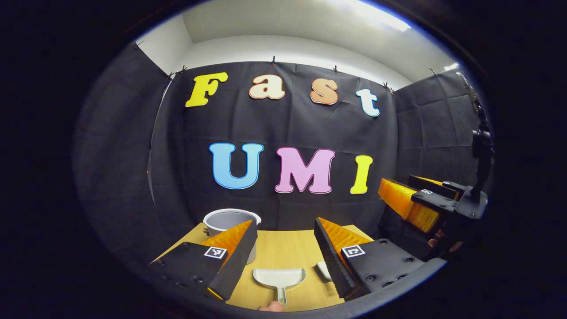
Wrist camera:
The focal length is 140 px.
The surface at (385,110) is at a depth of 477 millimeters.
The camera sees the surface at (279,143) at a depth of 564 millimeters.
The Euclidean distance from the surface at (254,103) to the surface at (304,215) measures 594 millimeters.
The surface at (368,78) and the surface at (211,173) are 941 millimeters apart.
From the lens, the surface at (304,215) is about 578 millimeters away.
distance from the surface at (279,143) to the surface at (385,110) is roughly 522 millimeters
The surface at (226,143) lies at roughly 553 millimeters from the camera.
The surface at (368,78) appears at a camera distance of 514 millimeters.
